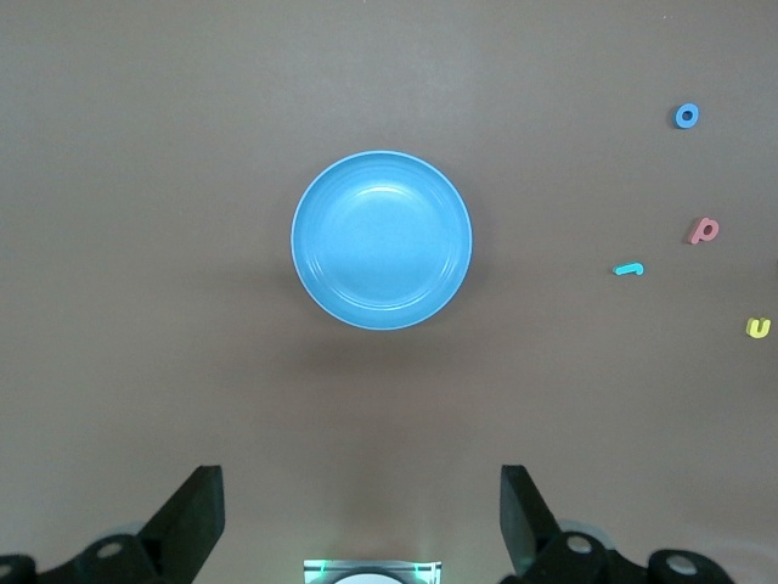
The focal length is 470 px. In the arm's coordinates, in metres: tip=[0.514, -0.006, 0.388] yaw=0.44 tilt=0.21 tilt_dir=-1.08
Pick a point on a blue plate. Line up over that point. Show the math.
Blue plate: at (382, 236)
Going straight down, the gripper lands at: (379, 249)
Gap right in the picture ≈ 0.004 m
Gap up in the picture ≈ 0.015 m
Picture right, in the arm's axes = (cos(yaw), sin(yaw)) = (cos(0.44), sin(0.44)) = (0.905, 0.426)
Picture up, in the arm's axes = (-sin(yaw), cos(yaw)) = (-0.426, 0.905)
Move = gap right * picture right + gap up * picture up = 0.004 * (0.905, 0.426) + 0.015 * (-0.426, 0.905) = (-0.003, 0.015) m
New position = tip + move = (0.514, -0.006) + (-0.003, 0.015) = (0.511, 0.009) m
Distance to move = sqrt((-0.003)^2 + 0.015^2) = 0.015 m
Lined up to begin with (within 0.02 m)? 0.015 < 0.02, so yes
